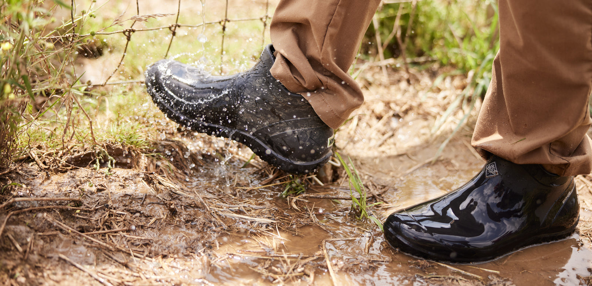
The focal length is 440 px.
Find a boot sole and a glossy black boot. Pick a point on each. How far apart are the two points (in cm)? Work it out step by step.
Boot sole: pixel (486, 259), depth ≈ 64.7 cm
Glossy black boot: pixel (489, 215), depth ≈ 64.8 cm
Gap in the image plane ≈ 6.3 cm
Depth gap = 64.8 - 64.7 = 0.1 cm
Total distance = sqrt(gap in the image plane^2 + depth gap^2) = sqrt(6.3^2 + 0.1^2) = 6.3 cm
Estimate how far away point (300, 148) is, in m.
0.743
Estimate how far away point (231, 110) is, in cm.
76.0
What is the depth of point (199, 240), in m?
0.619
